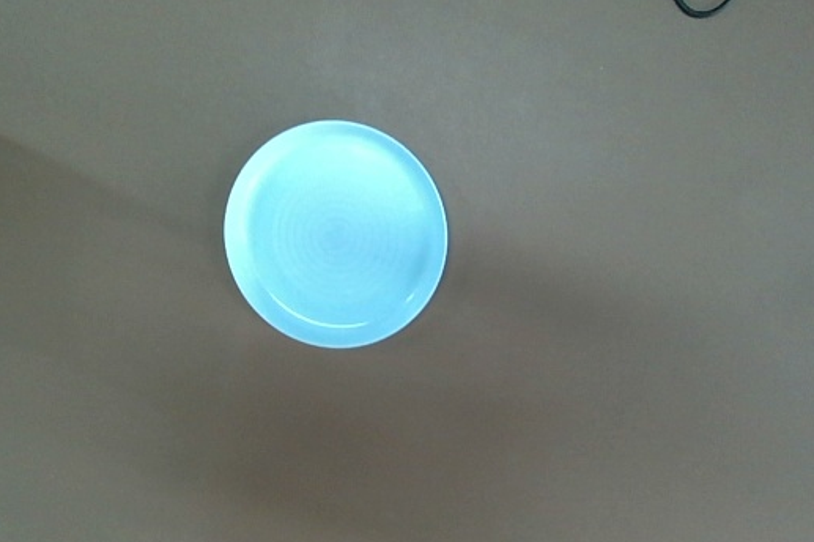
The real width of the pale blue plate at 336,218 is roughly 7.2 in.
